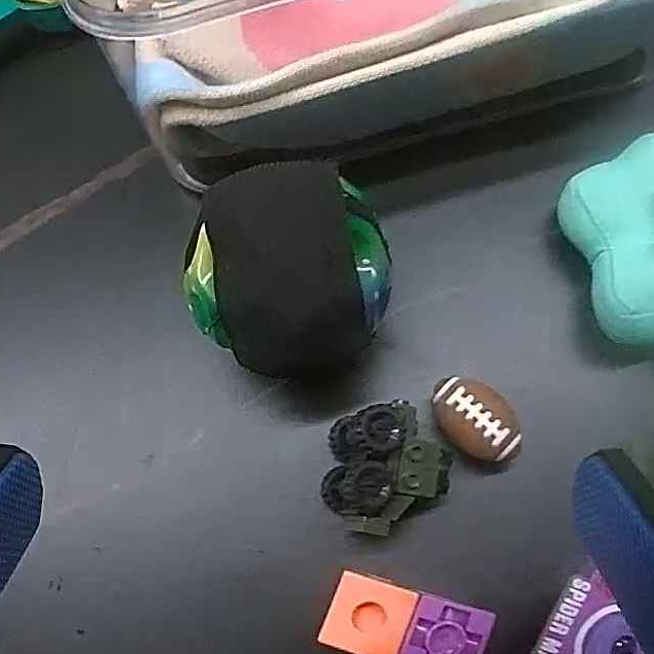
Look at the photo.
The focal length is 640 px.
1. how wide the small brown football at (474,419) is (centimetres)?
2.2 cm.
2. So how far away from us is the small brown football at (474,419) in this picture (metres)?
0.175 m.
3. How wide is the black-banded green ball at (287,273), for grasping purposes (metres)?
0.056 m.
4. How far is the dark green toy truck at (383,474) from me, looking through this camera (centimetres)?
16.5 cm.
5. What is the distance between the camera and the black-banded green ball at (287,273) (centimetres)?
16.0 cm.
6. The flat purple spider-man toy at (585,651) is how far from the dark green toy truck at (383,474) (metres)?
0.079 m.
